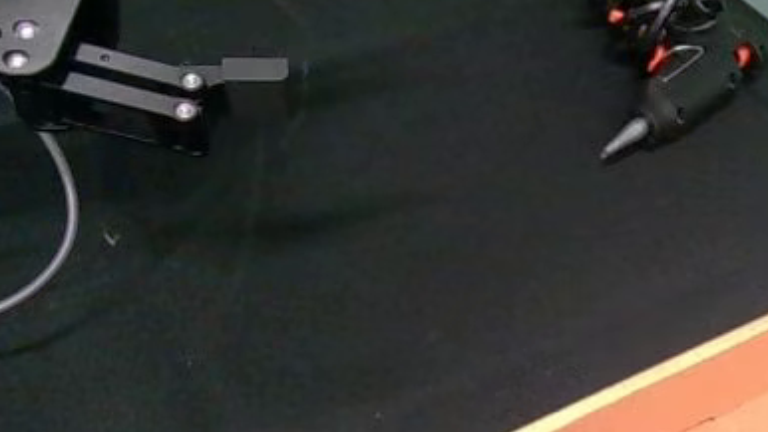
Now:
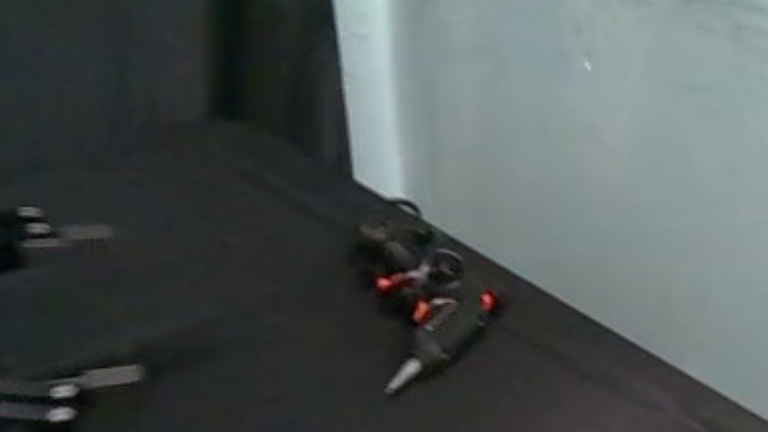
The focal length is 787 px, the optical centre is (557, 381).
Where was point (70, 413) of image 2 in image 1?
[195, 110]
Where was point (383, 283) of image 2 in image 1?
[615, 16]
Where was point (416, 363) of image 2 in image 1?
[642, 124]
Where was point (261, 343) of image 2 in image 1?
[459, 76]
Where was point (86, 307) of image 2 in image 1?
[272, 10]
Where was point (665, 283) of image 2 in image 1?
out of view
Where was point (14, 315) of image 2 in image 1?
[197, 11]
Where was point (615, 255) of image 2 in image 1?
out of view
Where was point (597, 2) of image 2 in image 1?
out of view
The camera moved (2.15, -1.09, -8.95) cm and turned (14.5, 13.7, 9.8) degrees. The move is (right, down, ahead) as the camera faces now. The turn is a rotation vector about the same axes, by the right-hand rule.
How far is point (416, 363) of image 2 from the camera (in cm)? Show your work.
Match in image 1: (642, 124)
Lens distortion: small
With the camera's turn undone = (642, 124) rotated by (-14.5, -13.7, -9.8) degrees = (427, 336)
Shift in y = 336 − 363 = -27 px
Pixels from centre = 336 − 381 = -45 px
Depth = (focal length × move down − pixels from centre × move ahead) ÷ shift = (787 × (-1.09) − (-45) × (-8.95)) ÷ (-27) = (-857.83 − 402.75) ÷ (-27) = -1260.58 ÷ (-27) = 46.7 cm
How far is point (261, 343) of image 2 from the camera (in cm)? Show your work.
Match in image 1: (459, 76)
Lens distortion: small
With the camera's turn undone = (459, 76) rotated by (-14.5, -13.7, -9.8) degrees = (235, 313)
Shift in y = 313 − 343 = -30 px
Pixels from centre = 313 − 381 = -68 px
Depth = (focal length × move down − pixels from centre × move ahead) ÷ shift = (787 × (-1.09) − (-68) × (-8.95)) ÷ (-30) = (-857.83 − 608.6) ÷ (-30) = -1466.43 ÷ (-30) = 48.9 cm
